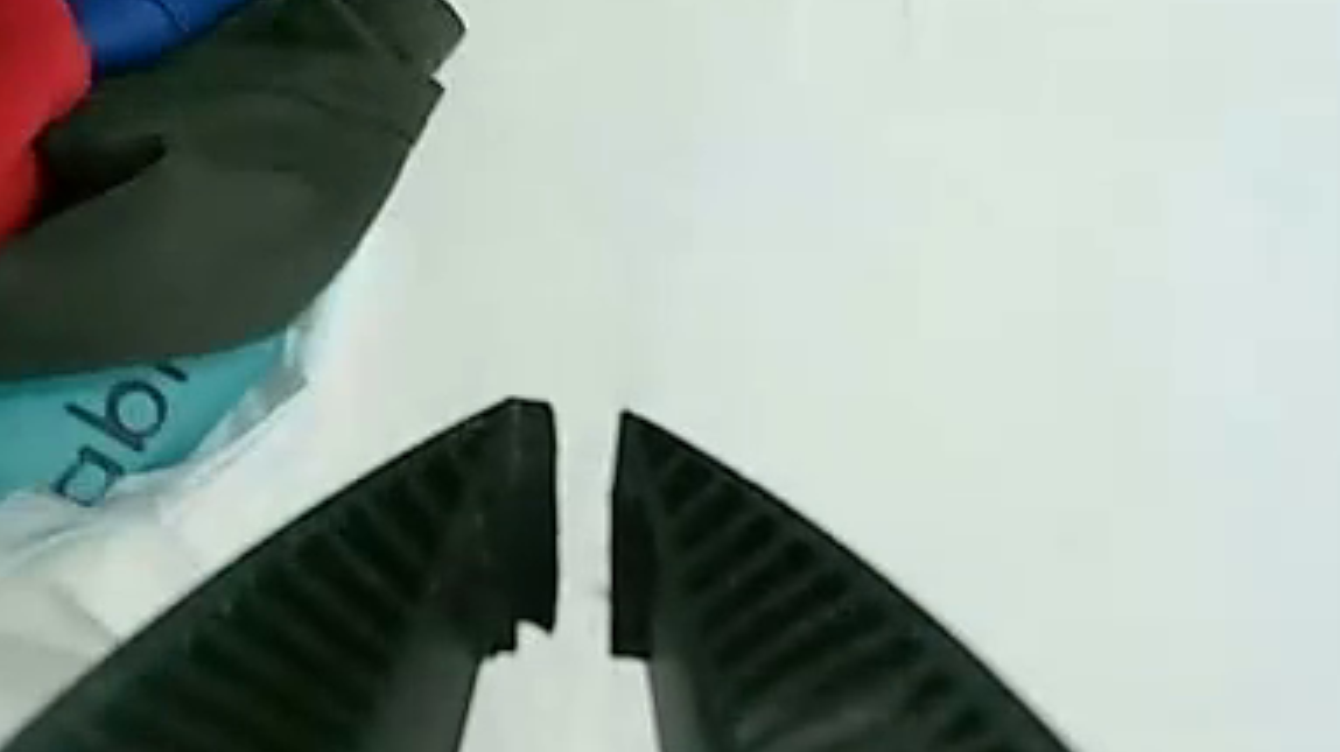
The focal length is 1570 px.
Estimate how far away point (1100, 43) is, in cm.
47.3
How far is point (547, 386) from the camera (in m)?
0.374
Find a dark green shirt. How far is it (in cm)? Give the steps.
Position in the image: (194, 194)
Edge pixels: (66, 115), (292, 324)
Size in the image = sqrt((292 - 66)**2 + (324 - 115)**2) = 308 px
Real size ~ 5.6 cm
Depth = focal length * real size / size in the image = 1570 * 5.6 / 308 = 28.5 cm
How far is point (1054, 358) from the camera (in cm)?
41.7
